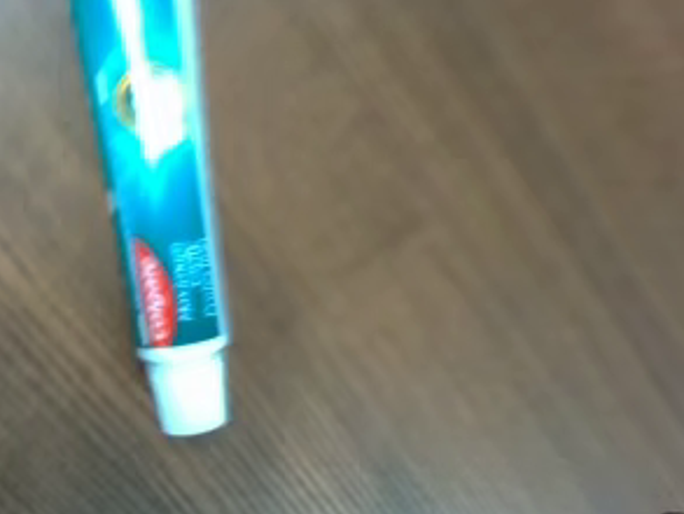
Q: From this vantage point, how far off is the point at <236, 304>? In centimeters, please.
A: 19.6
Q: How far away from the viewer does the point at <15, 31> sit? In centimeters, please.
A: 16.7
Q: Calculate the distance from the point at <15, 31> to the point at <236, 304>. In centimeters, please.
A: 8.3
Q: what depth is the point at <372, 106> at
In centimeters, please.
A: 20.5
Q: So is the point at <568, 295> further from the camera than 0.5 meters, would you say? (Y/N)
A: N.
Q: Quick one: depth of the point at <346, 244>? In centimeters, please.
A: 20.6
